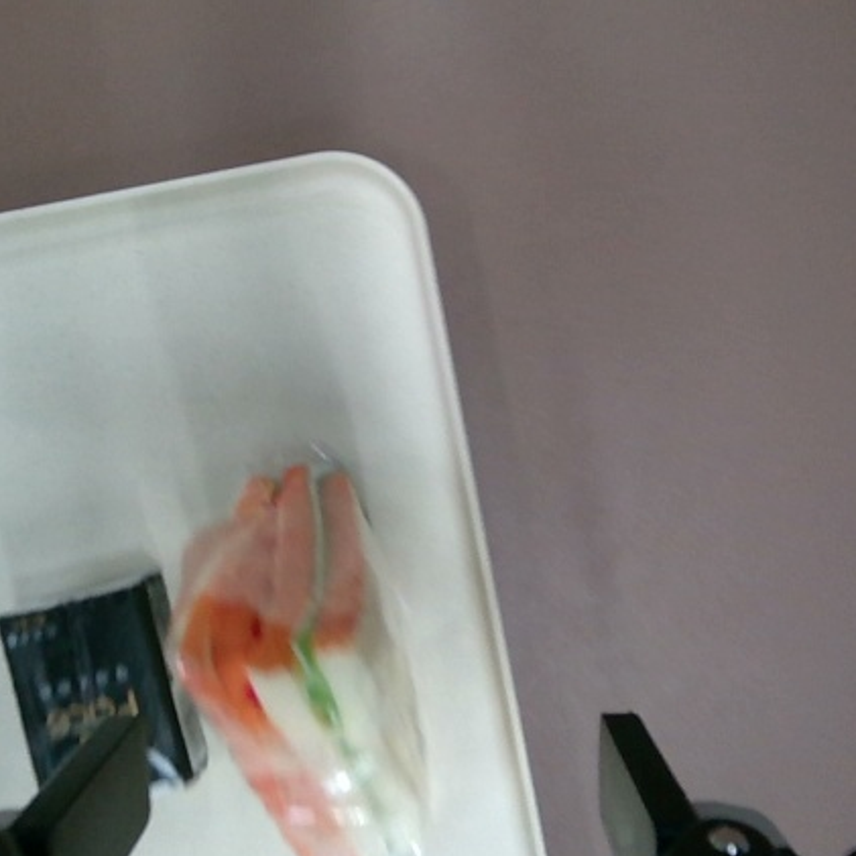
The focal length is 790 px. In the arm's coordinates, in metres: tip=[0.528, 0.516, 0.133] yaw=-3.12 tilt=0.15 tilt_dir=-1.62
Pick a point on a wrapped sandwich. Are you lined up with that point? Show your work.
Wrapped sandwich: at (303, 667)
Going straight down, the gripper lands at: (403, 603)
Error right in the picture ≈ -0.021 m
Error up in the picture ≈ 0.002 m
Picture right, in the arm's axes = (cos(yaw), sin(yaw)) = (cos(-3.12), sin(-3.12)) = (-1.000, -0.022)
Picture up, in the arm's axes = (-sin(yaw), cos(yaw)) = (0.022, -1.000)
Move = error right · picture right + error up · picture up = -0.021 · (-1.000, -0.022) + 0.002 · (0.022, -1.000) = (0.021, -0.002) m
Target = tip + move = (0.528, 0.516) + (0.021, -0.002) = (0.549, 0.514) m
Length of the move = √(0.021² + (-0.002)²) = 0.021 m
Lined up (within 0.02 m)? 0.021 ≥ 0.02, so no
